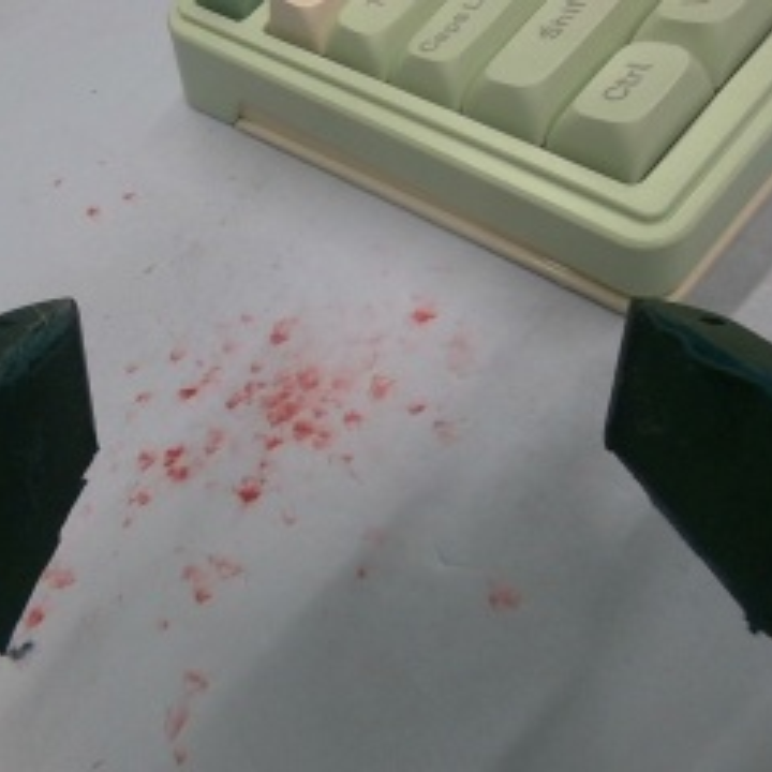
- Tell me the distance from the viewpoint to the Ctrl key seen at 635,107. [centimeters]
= 11.1
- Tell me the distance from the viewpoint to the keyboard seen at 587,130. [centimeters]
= 11.5
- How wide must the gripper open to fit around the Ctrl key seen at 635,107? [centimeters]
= 2.3
